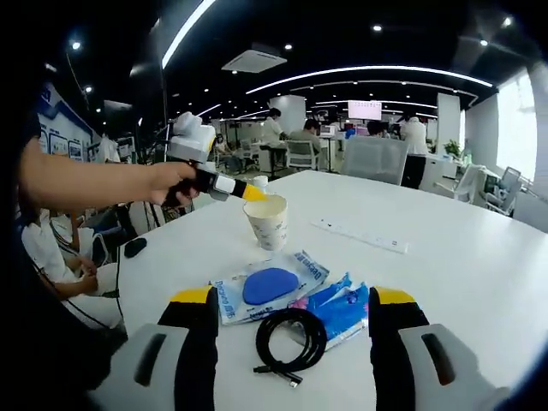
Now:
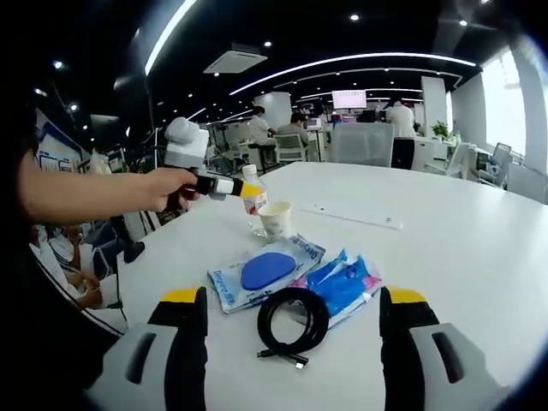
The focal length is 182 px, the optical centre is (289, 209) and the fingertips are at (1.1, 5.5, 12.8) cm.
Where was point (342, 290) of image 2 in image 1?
[342, 315]
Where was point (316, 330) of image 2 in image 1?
[313, 352]
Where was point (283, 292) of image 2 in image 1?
[284, 311]
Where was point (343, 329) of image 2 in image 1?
[339, 352]
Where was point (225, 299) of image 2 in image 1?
[225, 311]
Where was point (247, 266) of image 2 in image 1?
[249, 279]
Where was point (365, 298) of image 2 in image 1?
[363, 324]
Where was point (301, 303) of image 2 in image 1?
[301, 325]
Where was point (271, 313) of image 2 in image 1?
[271, 331]
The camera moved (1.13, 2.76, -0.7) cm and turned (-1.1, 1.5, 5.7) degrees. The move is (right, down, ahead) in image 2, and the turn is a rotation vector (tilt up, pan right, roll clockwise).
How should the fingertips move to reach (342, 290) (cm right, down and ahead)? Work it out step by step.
Match in image 1: (342, 315)
Lens distortion: too large to triangulate
Depth ≈ 26.0 cm
Right of the camera ≈ 8.5 cm
Down from the camera ≈ 12.9 cm
Offset = (right, down, depth) - fingertips = (8.5, 12.9, 26.0) - (1.1, 5.5, 12.8) = (7.4, 7.4, 13.2) cm
Between the fingers? no
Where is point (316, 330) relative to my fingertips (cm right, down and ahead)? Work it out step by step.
Match in image 1: (313, 352)
Lens distortion: too large to triangulate
Depth ≈ 20.9 cm
Right of the camera ≈ 3.8 cm
Down from the camera ≈ 16.7 cm
Offset = (right, down, depth) - fingertips = (3.8, 16.7, 20.9) - (1.1, 5.5, 12.8) = (2.7, 11.2, 8.1) cm
Between the fingers? no
